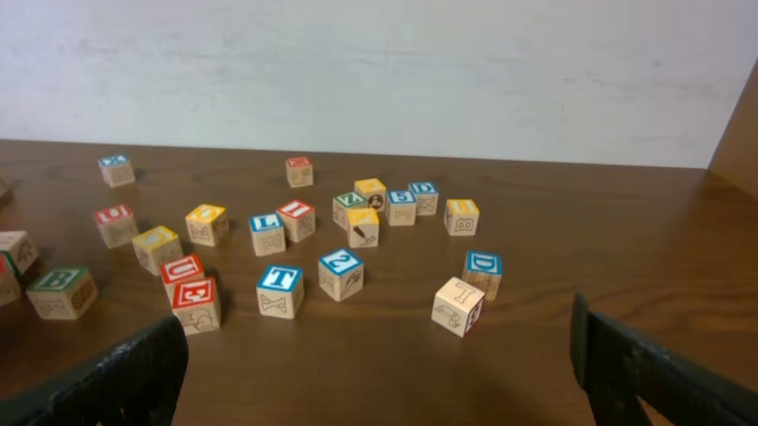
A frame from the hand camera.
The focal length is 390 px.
<question>Is the yellow-faced wooden cube at (156, 243) to your left, gripper-wise?</question>
<answer>yes</answer>
<question>Is the yellow block at (361, 217) to your left, gripper-wise?</question>
<answer>yes</answer>
<question>What's the along-axis gap between the gripper tips and the yellow-faced wooden cube at (156, 243)?</question>
<answer>23.0 centimetres</answer>
<question>Tell me the along-axis distance from the gripper's tips to the yellow block at (361, 217).</question>
<answer>29.0 centimetres</answer>
